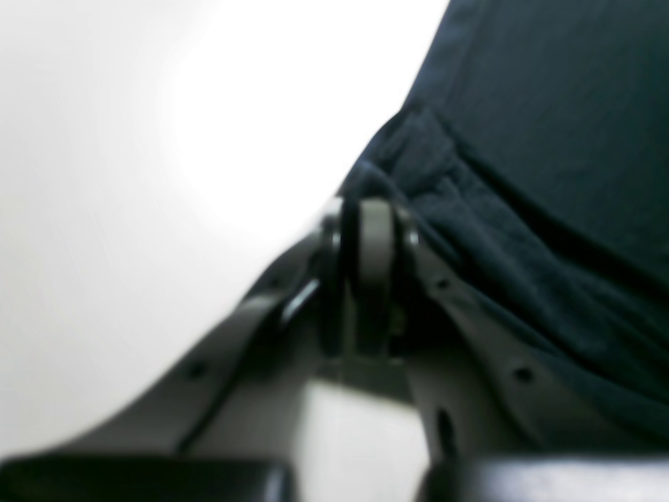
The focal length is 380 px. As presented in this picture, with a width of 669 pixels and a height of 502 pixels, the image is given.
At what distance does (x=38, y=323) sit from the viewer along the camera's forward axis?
0.116m

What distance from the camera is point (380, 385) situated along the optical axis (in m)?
0.149

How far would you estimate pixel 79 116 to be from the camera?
0.428 feet

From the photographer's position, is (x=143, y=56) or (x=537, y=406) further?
(x=143, y=56)

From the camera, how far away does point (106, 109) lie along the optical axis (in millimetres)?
133

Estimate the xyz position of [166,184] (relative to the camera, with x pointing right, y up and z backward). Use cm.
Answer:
(-5.7, 2.3, -13.5)

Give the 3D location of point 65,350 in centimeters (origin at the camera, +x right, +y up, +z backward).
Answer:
(-7.9, -2.9, -11.6)

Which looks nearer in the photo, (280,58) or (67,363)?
(67,363)

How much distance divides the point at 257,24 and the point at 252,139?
53 mm

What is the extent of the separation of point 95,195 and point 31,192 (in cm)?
1.7

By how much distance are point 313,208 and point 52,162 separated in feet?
0.282

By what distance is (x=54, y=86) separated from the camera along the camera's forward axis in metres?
0.130

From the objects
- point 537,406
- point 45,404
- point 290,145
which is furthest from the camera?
point 290,145

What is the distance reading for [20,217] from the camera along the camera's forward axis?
12.0 centimetres

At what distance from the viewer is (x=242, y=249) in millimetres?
140

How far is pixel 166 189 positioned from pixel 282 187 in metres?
0.041

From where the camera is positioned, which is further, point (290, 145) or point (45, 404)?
point (290, 145)

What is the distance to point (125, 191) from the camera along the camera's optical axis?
0.429 ft

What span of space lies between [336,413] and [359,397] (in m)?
0.010

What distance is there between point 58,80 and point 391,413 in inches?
6.57

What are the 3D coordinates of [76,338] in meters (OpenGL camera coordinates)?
(-0.077, -0.026, -0.118)

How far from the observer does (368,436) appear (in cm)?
14.4

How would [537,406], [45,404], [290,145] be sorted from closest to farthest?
[537,406]
[45,404]
[290,145]
